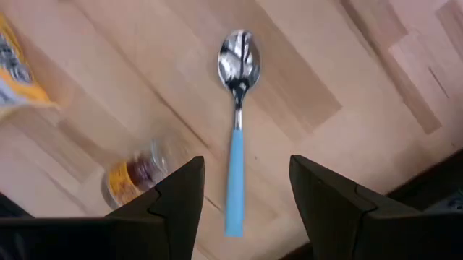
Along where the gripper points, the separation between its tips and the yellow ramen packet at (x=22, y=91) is 6.6 cm.
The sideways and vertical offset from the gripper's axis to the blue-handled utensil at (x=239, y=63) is 0.5 cm left and 4.0 cm up.
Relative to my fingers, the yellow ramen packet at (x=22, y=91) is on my left.
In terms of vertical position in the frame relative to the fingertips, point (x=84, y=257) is further down.
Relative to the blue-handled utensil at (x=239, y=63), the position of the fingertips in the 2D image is lower.
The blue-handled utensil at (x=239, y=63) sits 8.2 cm from the gripper's fingertips.
